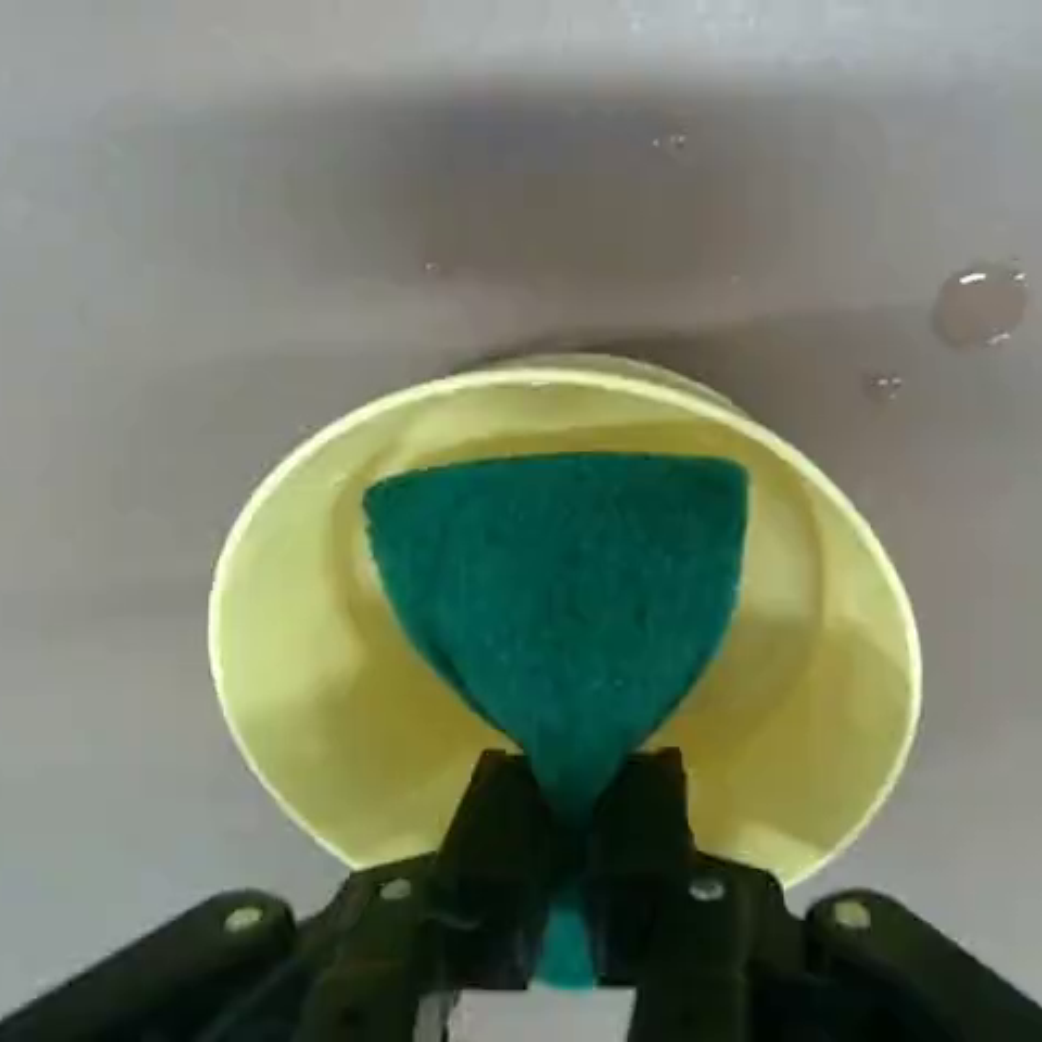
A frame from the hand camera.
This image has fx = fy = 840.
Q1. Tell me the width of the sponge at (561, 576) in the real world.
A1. 49mm

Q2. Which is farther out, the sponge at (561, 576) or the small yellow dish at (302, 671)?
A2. The small yellow dish

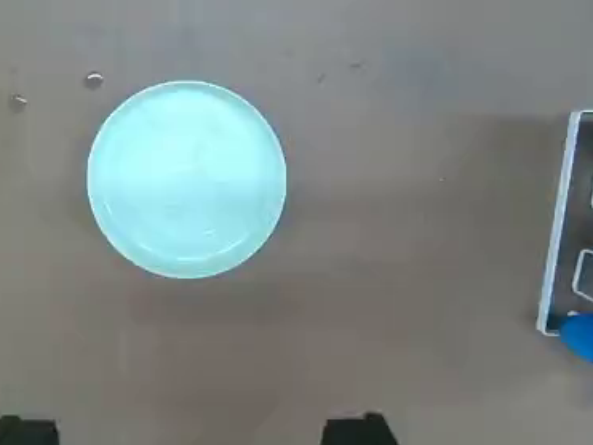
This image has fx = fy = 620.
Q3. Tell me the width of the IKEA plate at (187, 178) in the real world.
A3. 184mm

